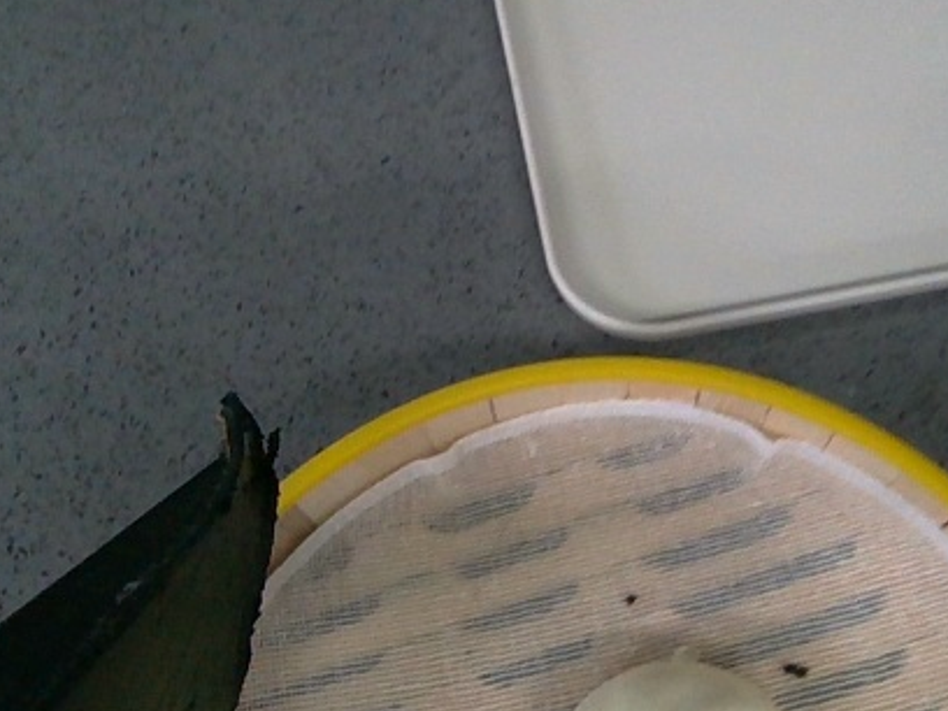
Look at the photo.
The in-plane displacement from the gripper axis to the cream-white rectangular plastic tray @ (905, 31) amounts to 12.7 cm right and 3.0 cm down.
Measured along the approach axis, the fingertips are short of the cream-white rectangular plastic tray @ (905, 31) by 29.2 cm.
